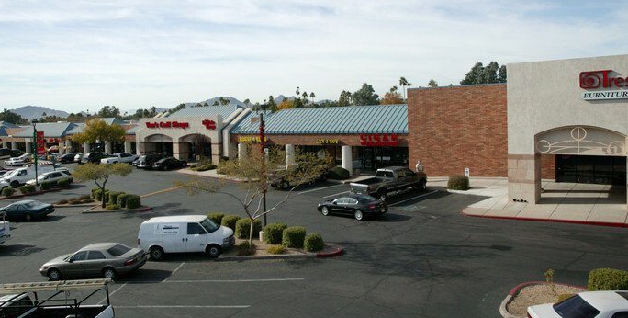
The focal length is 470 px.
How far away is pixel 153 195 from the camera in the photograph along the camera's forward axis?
37763 mm

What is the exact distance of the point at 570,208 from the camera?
2574 centimetres

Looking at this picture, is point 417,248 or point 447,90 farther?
point 447,90

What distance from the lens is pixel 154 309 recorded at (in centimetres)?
1467

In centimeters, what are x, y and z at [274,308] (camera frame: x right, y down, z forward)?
(-119, 440, 1398)

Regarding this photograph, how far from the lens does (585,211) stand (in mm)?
24716

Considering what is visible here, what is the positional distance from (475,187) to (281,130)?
819 inches

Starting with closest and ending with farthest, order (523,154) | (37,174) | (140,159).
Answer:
(523,154)
(37,174)
(140,159)

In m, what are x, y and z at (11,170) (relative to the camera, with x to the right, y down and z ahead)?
(-30.58, 1.14, 47.30)

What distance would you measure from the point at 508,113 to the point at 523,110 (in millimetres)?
853

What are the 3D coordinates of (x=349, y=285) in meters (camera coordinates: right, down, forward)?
(1.17, 4.20, 15.74)

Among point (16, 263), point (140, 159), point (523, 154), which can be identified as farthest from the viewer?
point (140, 159)

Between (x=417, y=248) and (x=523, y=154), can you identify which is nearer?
(x=417, y=248)

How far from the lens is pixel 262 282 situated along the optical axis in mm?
16583

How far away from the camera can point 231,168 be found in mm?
21148

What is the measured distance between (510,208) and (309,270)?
14340 millimetres

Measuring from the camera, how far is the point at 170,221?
20627 millimetres

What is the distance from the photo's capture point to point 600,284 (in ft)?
41.0

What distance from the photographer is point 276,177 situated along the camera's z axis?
71.3 ft

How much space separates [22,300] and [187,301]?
483 centimetres

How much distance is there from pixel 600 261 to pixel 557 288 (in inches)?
160

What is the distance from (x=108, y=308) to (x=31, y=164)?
5019 centimetres

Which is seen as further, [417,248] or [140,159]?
[140,159]
